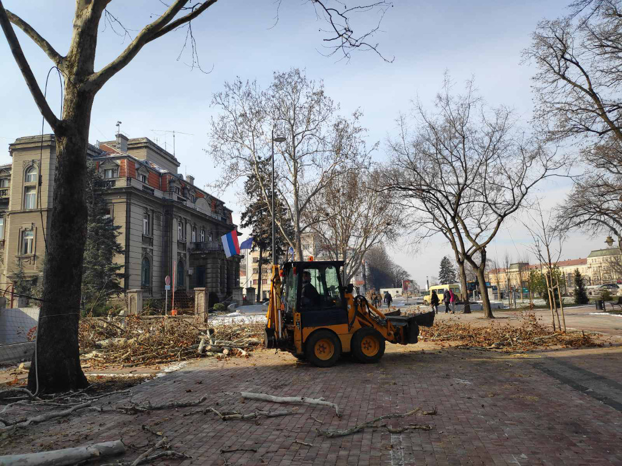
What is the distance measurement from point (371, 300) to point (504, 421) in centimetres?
3805

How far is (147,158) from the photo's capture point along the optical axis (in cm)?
4200

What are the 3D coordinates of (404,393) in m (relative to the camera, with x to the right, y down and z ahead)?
(1.57, 2.71, 7.39)

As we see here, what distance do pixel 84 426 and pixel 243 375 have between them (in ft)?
13.3

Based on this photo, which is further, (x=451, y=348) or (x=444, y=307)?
(x=444, y=307)

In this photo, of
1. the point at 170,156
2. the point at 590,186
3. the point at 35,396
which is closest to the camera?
the point at 35,396

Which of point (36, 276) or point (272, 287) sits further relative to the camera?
point (36, 276)

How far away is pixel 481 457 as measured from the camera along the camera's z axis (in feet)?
14.8

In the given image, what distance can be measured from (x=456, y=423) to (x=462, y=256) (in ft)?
79.8

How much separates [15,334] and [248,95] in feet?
55.0

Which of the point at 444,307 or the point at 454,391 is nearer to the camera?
the point at 454,391

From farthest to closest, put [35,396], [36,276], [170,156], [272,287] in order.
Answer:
[170,156] → [36,276] → [272,287] → [35,396]

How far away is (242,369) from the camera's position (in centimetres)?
1043

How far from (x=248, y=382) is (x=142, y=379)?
8.41 feet

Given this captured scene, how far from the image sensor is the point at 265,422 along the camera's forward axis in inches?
237

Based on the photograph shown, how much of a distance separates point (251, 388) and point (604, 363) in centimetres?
794

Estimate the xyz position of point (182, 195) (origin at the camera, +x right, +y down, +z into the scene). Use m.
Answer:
(-12.80, -3.68, 43.50)

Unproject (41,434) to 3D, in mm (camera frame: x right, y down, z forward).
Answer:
(-3471, 2596, 5641)

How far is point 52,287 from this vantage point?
776 centimetres

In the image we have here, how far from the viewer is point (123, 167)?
36062mm

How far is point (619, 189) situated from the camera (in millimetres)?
18312

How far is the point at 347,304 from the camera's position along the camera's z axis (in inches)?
412

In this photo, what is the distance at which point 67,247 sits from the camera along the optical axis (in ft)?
25.6
